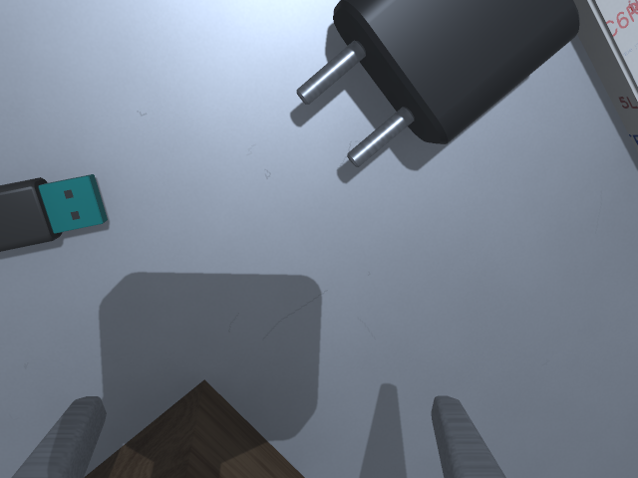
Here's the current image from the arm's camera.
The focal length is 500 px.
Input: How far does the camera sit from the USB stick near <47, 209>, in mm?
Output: 121mm
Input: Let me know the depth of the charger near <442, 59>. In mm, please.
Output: 107mm
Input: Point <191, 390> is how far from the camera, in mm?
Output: 142mm
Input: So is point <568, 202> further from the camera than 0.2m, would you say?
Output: No
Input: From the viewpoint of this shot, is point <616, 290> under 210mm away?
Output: Yes
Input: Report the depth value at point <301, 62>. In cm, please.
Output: 12.6cm
